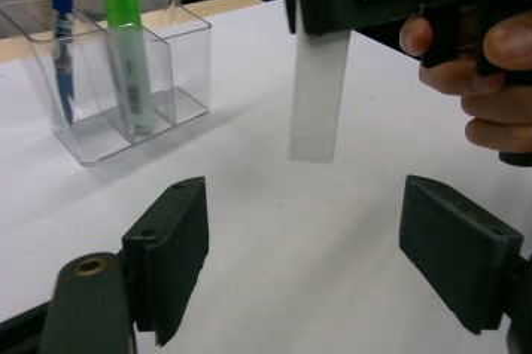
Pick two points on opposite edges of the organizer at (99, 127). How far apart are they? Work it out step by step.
Actual size ≈ 13.4 cm
Edge pixels: (34, 89), (196, 17)
Size in the image = √((196 − 34)² + (89 − 17)²) = 177 px
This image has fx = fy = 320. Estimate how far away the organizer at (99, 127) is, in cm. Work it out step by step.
Depth = focal length × actual size / size in the image = 320 × 13.4 / 177 = 24.2 cm
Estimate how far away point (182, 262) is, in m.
0.076
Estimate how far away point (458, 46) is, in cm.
15.7
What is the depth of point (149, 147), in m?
0.278
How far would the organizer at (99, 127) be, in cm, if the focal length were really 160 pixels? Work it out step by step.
Depth = focal length × actual size / size in the image = 160 × 13.4 / 177 = 12.1 cm
